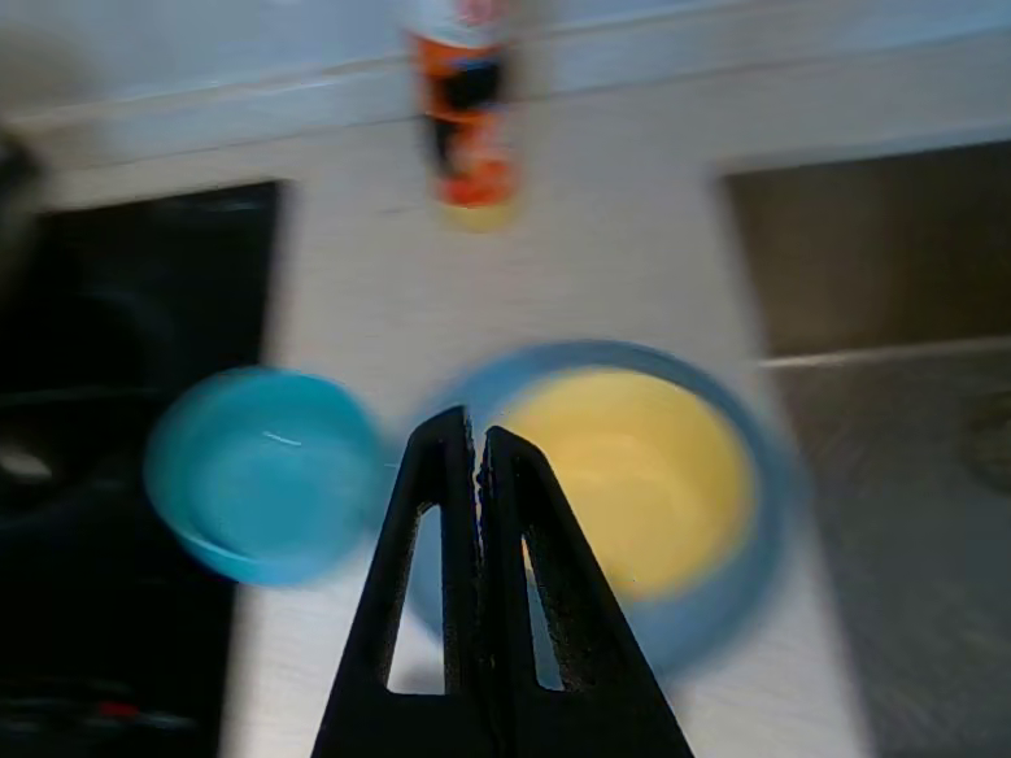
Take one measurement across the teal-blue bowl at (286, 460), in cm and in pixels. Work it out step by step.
True span ≈ 11.7 cm
Edge pixels: (180, 540), (361, 405)
Span in the image = √((361 − 180)² + (540 − 405)²) = 226 px
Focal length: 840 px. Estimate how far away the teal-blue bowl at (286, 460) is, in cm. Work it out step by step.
Depth = focal length × true span / span in the image = 840 × 11.7 / 226 = 43.5 cm
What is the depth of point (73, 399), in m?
0.530
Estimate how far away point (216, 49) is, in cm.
61.1
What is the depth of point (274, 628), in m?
0.432
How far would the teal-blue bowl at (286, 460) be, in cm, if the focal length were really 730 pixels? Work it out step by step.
Depth = focal length × true span / span in the image = 730 × 11.7 / 226 = 37.8 cm
